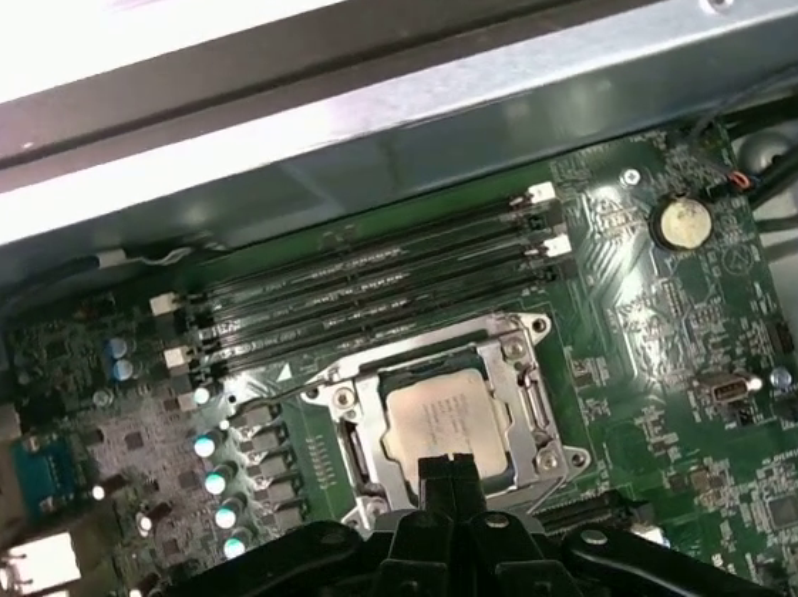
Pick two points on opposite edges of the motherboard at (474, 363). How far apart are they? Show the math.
True span ≈ 31.3 cm
Endpoints: (10, 364), (794, 363)
Apparent span = √((794 - 10)² + (364 - 363)²) = 784 px
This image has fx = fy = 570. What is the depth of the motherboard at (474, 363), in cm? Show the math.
Distance = focal length × true span / apparent span = 570 × 31.3 / 784 = 22.8 cm
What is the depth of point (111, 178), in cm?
7.6
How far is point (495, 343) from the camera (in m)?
0.218
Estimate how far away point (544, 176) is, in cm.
22.6
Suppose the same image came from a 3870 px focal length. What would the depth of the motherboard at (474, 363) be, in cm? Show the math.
Distance = focal length × true span / apparent span = 3870 × 31.3 / 784 = 154.5 cm
